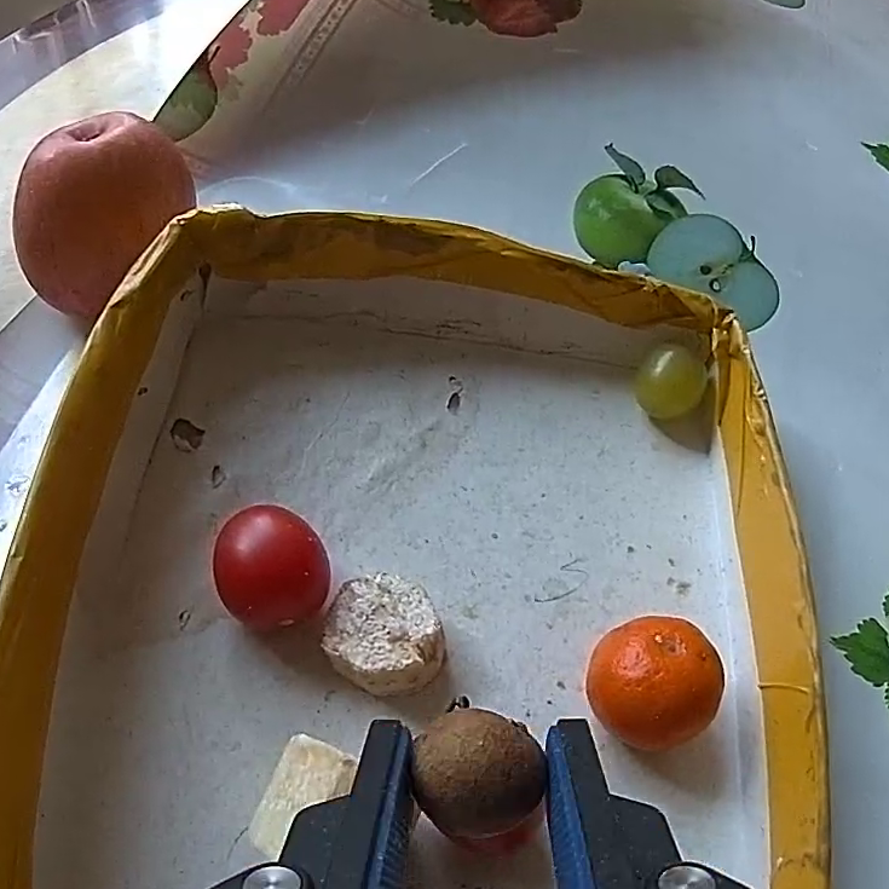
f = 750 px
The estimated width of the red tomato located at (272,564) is twenty-nine millimetres.
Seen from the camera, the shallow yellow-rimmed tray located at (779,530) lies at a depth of one hundred ninety-four millimetres.
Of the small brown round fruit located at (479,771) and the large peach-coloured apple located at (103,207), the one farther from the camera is the large peach-coloured apple.
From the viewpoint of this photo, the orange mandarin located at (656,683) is one hundred seventy-five millimetres away.
